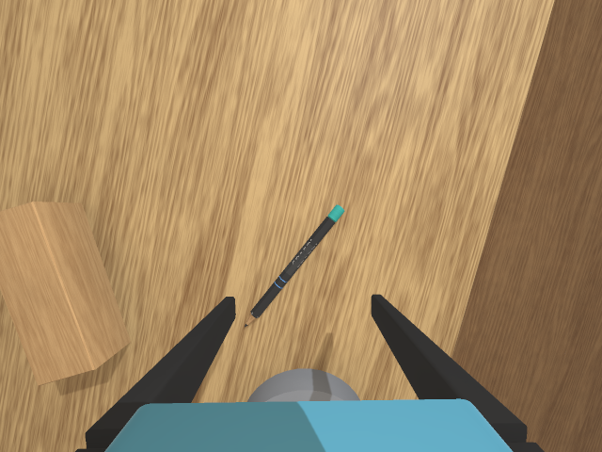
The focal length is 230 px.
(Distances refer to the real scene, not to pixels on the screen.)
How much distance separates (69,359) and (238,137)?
7.89 inches

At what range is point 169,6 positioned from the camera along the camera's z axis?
0.581ft

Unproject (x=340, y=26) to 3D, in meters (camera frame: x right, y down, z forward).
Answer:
(0.032, -0.159, 0.180)

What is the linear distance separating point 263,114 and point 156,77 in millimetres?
90

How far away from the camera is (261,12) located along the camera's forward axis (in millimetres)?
178

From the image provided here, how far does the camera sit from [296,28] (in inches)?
7.07

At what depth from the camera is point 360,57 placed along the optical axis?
18.2cm

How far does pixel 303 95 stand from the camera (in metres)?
0.183

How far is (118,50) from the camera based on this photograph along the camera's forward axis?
17.9cm

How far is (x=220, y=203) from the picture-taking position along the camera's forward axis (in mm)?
188

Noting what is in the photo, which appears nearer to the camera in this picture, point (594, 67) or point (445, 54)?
point (445, 54)

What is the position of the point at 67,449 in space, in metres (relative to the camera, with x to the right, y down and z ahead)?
(-0.207, 0.198, 0.200)

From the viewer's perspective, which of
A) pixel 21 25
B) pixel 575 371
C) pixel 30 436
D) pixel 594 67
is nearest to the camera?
pixel 21 25

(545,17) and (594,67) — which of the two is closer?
(545,17)

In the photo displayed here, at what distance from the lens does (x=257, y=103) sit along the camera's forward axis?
183 mm

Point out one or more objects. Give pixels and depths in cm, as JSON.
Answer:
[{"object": "block", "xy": [57, 290], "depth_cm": 15.5}, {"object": "pencil", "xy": [295, 264], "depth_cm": 18.4}]

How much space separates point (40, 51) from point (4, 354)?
0.253 meters

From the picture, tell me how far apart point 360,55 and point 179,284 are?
9.49 inches
